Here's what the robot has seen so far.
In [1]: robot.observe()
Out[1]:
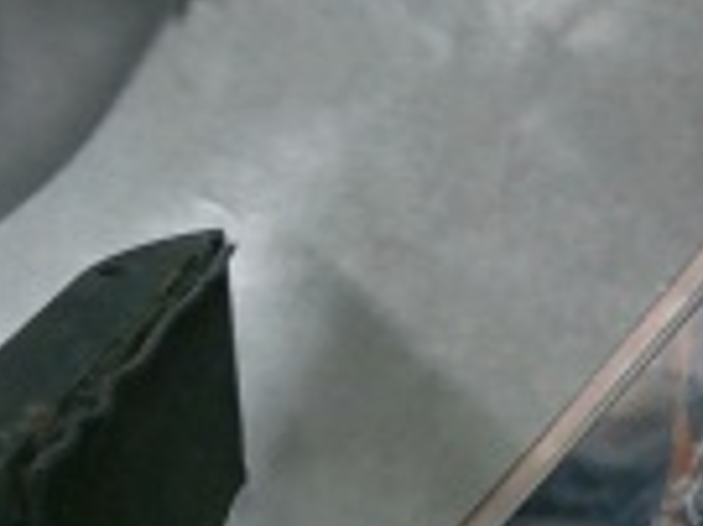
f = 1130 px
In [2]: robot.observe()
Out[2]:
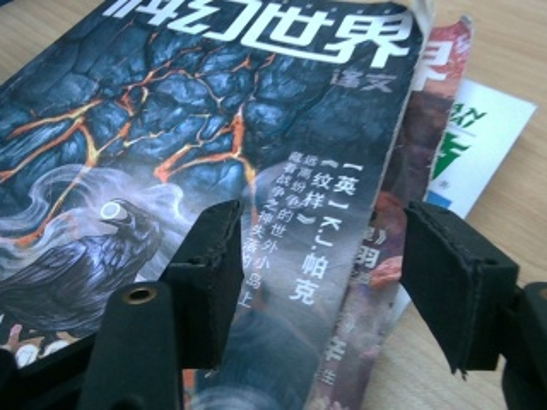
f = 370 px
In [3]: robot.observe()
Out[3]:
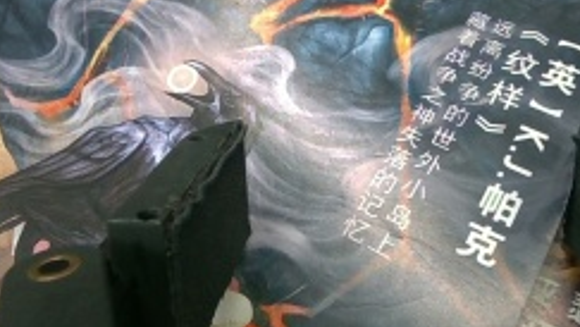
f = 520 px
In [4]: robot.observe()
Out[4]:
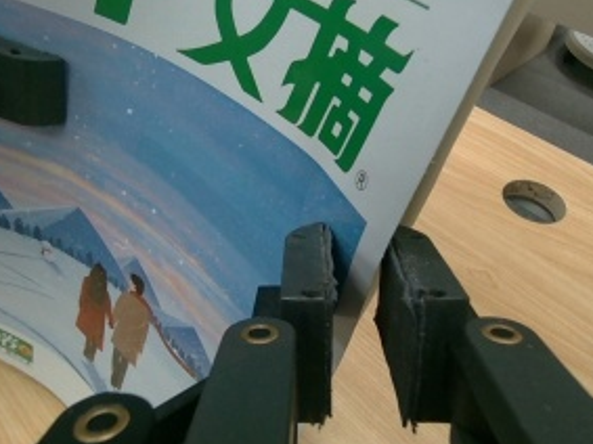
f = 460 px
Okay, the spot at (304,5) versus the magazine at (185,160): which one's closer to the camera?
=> spot at (304,5)
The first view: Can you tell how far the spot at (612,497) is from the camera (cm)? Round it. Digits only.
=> 12
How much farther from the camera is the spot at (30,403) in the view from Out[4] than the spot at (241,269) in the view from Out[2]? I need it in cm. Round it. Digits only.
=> 12
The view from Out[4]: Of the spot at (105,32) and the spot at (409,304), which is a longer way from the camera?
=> spot at (105,32)
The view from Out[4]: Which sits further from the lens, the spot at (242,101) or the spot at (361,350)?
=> spot at (361,350)
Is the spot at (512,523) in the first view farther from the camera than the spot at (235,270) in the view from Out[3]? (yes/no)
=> yes
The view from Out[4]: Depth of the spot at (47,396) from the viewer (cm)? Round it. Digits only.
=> 24
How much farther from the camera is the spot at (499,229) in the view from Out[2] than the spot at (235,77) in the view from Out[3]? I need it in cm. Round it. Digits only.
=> 4
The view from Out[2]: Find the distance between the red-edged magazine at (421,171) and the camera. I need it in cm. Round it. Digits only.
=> 14
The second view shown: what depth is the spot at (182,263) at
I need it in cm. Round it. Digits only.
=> 7
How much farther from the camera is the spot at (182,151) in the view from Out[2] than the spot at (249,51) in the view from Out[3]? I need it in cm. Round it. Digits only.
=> 3
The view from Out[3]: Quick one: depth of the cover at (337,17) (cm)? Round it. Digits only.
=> 12
